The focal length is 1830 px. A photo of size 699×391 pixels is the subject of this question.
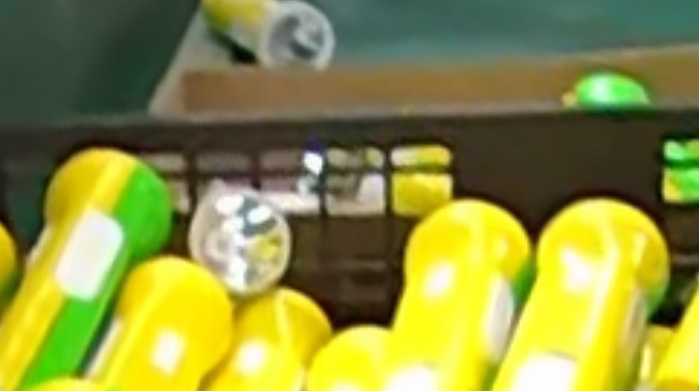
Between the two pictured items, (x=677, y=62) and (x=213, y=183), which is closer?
(x=213, y=183)

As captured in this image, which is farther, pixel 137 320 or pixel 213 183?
pixel 213 183

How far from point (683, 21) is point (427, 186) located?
0.719 metres

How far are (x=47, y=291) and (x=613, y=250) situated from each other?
0.224 m

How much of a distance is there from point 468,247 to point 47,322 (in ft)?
0.568

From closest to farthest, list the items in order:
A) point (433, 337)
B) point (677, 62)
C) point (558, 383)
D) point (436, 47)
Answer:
point (558, 383)
point (433, 337)
point (677, 62)
point (436, 47)

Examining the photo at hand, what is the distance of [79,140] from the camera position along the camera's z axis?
0.787 meters

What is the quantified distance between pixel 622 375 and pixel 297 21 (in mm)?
678

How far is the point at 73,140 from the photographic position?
2.577 feet

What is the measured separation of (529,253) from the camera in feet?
2.535

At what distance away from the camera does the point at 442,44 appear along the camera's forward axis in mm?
1449

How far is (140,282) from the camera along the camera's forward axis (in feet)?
2.451

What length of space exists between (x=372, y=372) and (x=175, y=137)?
0.133 meters

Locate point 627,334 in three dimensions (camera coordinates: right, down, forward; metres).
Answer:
(0.107, 0.054, 0.722)

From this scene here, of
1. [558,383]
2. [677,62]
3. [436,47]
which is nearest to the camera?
[558,383]

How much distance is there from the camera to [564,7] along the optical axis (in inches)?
56.44

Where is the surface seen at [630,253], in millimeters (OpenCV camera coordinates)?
(112, 23, 746)

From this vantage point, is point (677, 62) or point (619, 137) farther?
point (677, 62)

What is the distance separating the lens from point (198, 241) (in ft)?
2.650

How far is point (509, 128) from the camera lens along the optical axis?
0.792 metres

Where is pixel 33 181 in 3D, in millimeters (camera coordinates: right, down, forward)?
(-137, -6, 786)

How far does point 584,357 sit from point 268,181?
0.189m

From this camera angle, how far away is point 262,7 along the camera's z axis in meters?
1.364
